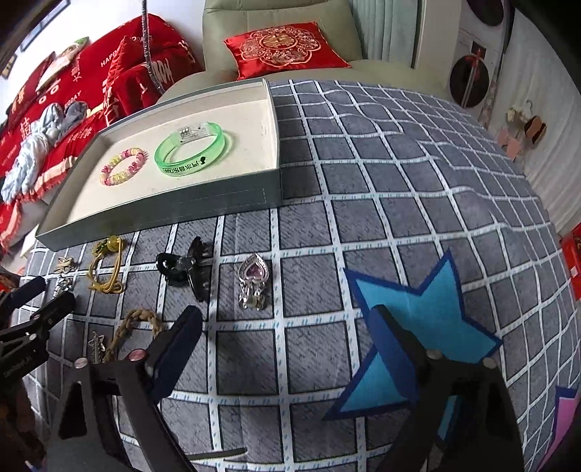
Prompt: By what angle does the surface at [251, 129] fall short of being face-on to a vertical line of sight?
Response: 1 degree

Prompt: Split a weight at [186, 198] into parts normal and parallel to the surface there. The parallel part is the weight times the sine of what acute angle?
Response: 88 degrees

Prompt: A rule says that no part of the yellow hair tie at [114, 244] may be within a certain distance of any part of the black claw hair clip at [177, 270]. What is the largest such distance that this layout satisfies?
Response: 1.6 inches

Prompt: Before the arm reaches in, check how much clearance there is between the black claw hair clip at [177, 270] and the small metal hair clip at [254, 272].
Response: 0.8 inches

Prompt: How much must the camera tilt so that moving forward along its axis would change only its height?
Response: 33 degrees

